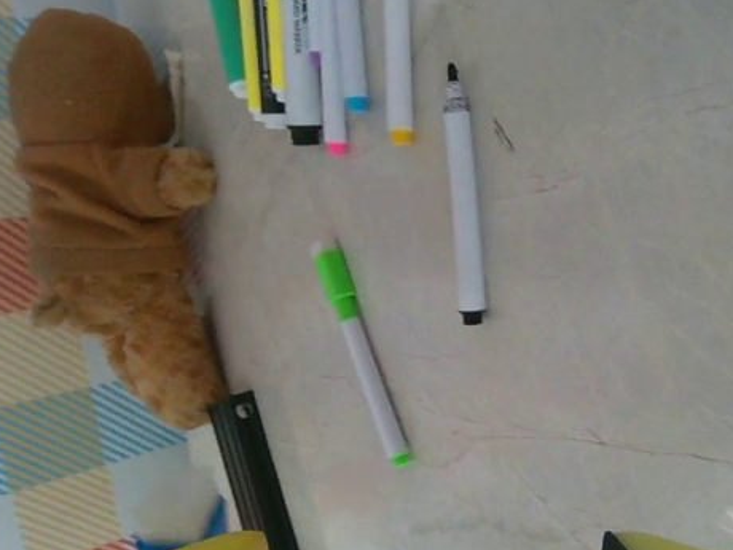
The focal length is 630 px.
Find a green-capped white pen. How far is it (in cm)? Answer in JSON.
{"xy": [365, 364], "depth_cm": 29.7}
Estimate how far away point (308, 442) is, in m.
0.387
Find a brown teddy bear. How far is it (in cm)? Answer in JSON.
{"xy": [105, 198], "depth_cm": 41.9}
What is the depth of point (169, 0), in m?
0.431
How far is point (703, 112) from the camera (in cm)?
14.8
